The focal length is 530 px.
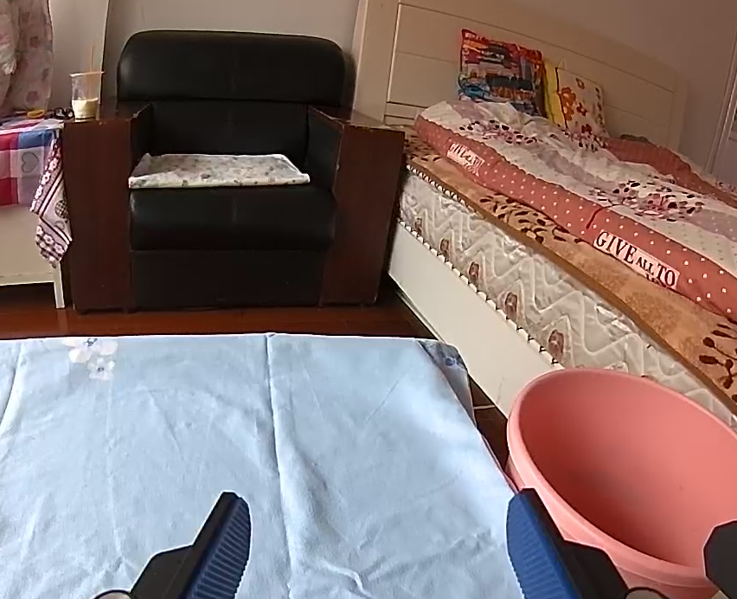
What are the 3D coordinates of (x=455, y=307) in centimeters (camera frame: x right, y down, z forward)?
(20.9, 1.8, 127.6)

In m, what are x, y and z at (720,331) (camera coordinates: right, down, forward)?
(0.498, 0.030, 0.639)

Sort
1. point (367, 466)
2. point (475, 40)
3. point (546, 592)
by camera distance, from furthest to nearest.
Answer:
point (475, 40), point (367, 466), point (546, 592)

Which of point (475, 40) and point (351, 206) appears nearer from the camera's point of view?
point (351, 206)

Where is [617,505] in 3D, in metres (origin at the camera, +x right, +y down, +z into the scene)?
(0.243, 0.195, 0.451)

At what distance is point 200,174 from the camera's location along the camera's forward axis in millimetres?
1374

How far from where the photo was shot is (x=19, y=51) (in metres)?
1.384

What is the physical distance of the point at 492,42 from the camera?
1914 millimetres

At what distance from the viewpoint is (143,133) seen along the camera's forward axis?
1403 mm

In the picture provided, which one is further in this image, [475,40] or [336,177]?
[475,40]

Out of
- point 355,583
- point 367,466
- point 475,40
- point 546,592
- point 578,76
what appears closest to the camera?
point 546,592

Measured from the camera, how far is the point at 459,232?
4.074ft

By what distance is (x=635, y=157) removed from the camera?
1.877 metres

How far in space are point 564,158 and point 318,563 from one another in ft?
4.010

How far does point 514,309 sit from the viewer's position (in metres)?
1.042

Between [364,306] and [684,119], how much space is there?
230.0 cm

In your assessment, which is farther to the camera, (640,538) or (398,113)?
(398,113)

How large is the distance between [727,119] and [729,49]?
453 mm

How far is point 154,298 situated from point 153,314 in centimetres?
5.4

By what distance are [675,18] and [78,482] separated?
3180 millimetres

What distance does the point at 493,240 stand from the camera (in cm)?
113.0

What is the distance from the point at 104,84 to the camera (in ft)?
5.550

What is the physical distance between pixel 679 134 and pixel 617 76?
584mm
